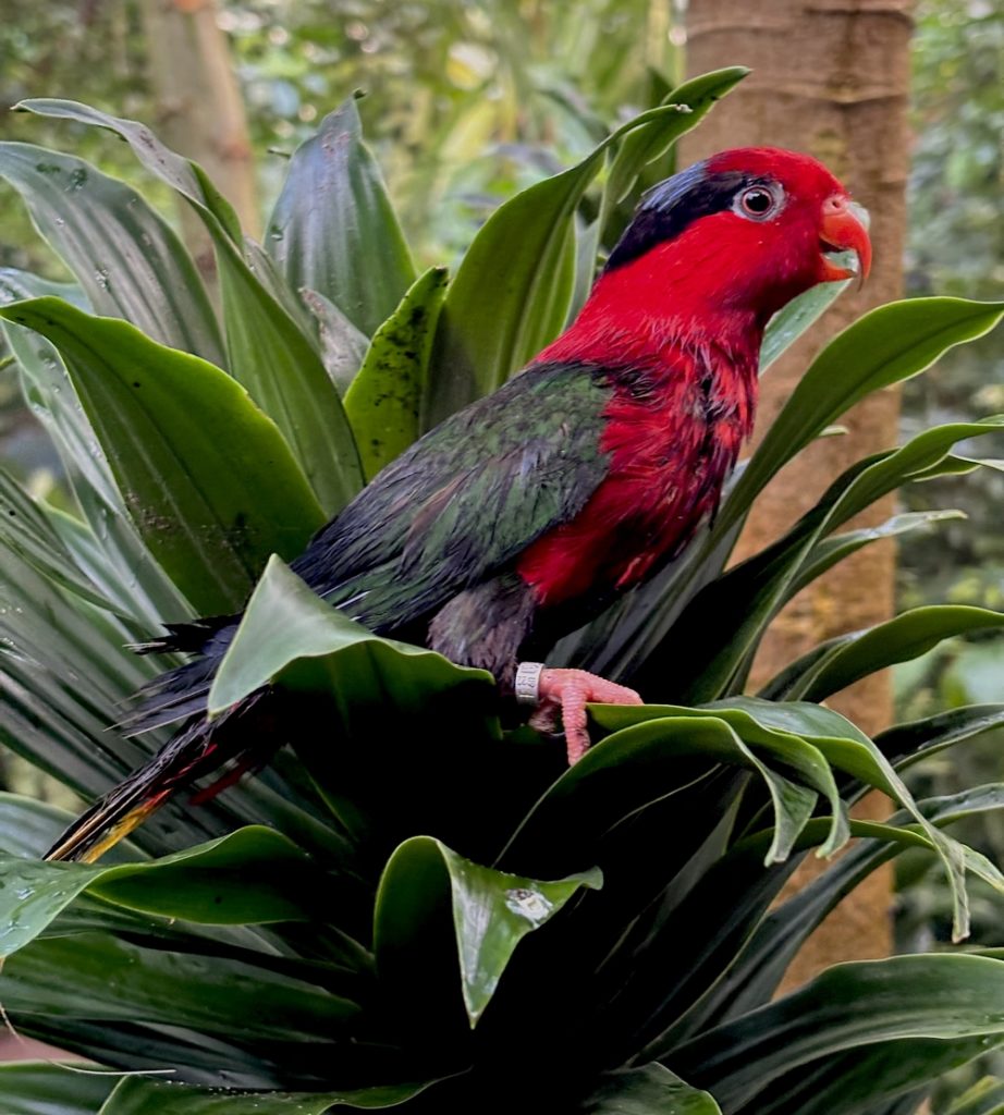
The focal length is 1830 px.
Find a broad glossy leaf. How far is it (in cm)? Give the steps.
Position in the image: (253, 322)
Edges: (75, 101), (356, 490)
Size in pixels = √((356 - 75)² + (490 - 101)²) = 480 px
Actual size ≈ 9.8 cm
Depth = focal length · actual size / size in pixels = 1830 · 9.8 / 480 = 37.4 cm
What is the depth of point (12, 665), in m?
0.356
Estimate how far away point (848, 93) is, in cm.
48.9
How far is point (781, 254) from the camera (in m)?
0.396
